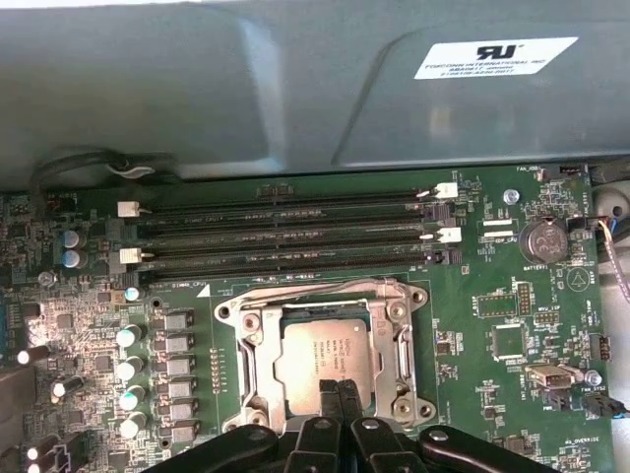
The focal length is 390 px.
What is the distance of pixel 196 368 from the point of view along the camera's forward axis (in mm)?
184

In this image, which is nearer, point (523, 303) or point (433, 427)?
point (433, 427)

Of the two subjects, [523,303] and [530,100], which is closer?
[530,100]

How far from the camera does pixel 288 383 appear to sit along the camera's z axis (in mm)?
180

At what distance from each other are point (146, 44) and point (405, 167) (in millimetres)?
139

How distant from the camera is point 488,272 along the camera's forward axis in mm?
195

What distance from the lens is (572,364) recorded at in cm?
19.6

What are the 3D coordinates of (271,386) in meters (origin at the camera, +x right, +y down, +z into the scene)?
(-0.021, 0.067, 0.180)

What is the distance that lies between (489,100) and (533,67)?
0.02 m

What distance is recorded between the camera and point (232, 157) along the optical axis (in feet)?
0.56

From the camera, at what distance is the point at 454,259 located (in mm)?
178

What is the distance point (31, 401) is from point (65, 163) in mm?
116

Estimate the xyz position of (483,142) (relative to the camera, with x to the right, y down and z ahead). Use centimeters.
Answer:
(6.9, -4.1, 15.9)

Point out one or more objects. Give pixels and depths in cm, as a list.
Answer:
- coin battery (540, 240): 19.1 cm
- grey case wall (294, 89): 9.8 cm
- cpu cover (397, 341): 18.5 cm

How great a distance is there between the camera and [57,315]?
7.10 inches

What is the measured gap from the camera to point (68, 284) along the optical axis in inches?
7.19

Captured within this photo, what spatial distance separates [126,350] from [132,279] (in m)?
0.04

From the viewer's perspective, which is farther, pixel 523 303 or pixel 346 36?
pixel 523 303
